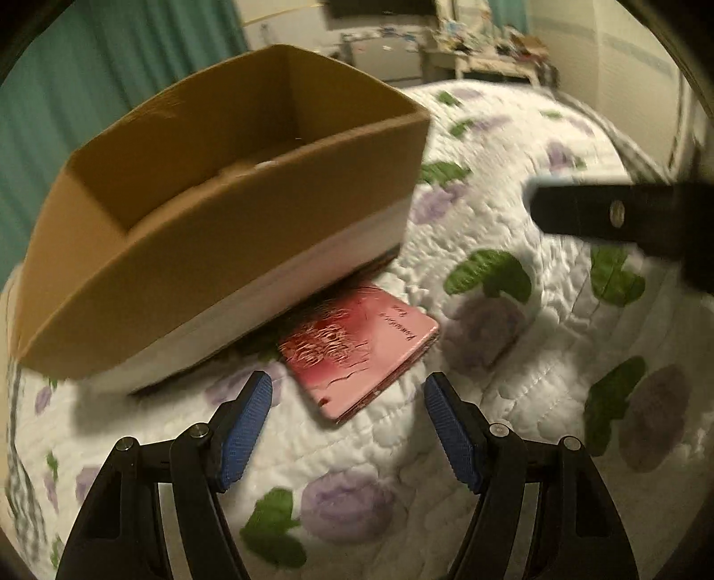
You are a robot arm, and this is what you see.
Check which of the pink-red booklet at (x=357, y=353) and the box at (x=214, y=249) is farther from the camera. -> the pink-red booklet
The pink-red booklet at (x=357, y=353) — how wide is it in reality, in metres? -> 0.064 metres
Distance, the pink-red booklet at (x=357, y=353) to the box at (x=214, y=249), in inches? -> 3.0 inches
